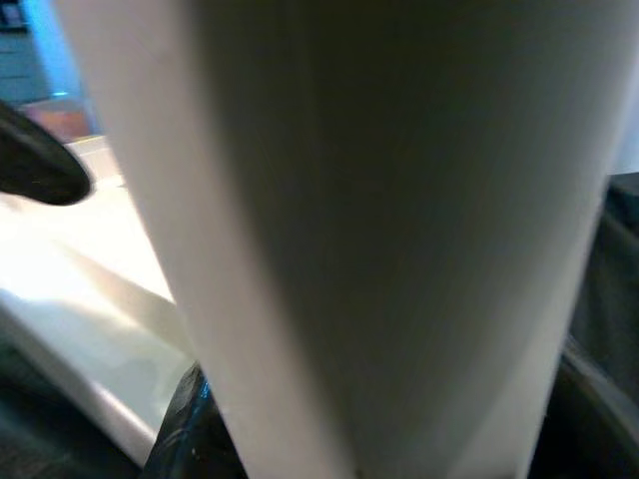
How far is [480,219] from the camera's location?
0.049 m

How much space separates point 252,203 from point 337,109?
1.5cm

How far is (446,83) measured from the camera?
0.042 metres

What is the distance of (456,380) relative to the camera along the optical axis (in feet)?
0.185

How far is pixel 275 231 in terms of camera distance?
49 millimetres

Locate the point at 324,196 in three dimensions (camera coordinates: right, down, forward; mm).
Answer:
(0, -4, 46)

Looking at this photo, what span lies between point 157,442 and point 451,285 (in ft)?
0.152

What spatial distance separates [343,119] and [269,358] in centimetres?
3.4

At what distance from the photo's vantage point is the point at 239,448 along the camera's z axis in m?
0.064

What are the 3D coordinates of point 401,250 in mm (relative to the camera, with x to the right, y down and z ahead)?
(10, 2, 48)

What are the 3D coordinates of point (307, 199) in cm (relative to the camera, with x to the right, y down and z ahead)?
(-0.2, -0.4, 4.7)

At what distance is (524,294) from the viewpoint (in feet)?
0.185

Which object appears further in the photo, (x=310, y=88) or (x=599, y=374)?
(x=599, y=374)

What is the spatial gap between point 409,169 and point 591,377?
45mm

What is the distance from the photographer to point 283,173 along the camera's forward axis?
1.82 inches

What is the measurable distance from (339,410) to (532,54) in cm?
5.1

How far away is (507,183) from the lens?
48 mm

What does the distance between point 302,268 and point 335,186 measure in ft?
0.037

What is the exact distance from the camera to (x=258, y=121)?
0.045 metres
